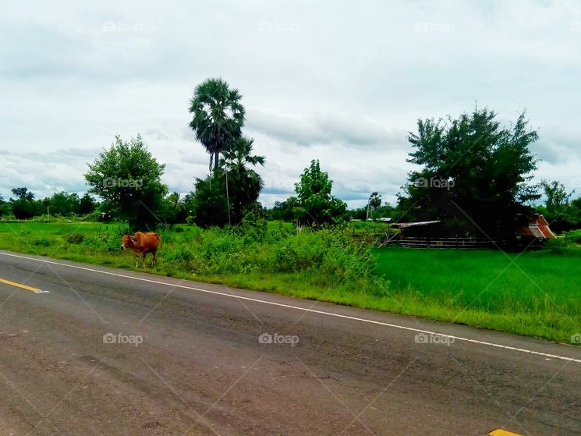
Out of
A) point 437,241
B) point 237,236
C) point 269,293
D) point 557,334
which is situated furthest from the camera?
point 437,241

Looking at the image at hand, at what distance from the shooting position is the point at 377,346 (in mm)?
7557

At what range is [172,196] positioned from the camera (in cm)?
3136

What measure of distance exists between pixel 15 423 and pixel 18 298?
7267mm

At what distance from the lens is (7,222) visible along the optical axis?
217 feet

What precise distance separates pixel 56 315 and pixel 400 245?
34.4 m

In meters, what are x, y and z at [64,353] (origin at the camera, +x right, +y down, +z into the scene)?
(-3.24, 1.94, 6.67)

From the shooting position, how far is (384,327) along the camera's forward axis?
8927 mm

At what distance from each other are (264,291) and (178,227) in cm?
2696

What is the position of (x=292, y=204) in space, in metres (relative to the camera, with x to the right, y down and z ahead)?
(0.11, -1.15, 42.46)

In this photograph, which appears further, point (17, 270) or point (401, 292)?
point (17, 270)

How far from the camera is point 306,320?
9443 mm

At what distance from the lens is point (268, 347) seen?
7.31 metres

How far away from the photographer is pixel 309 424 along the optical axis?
4.58 m

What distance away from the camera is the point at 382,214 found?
6951cm

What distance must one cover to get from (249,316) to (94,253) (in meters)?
16.1

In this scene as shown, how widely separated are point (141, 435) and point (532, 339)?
6.95 metres

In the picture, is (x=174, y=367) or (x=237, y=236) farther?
(x=237, y=236)

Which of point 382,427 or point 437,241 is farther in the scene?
point 437,241

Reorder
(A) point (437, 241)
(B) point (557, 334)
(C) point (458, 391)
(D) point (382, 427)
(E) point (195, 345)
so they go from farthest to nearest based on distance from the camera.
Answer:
(A) point (437, 241) > (B) point (557, 334) > (E) point (195, 345) > (C) point (458, 391) > (D) point (382, 427)

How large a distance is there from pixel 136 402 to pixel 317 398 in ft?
6.42

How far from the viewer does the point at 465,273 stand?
20481mm

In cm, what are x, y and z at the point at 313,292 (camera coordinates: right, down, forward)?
(60, 201, 1302)
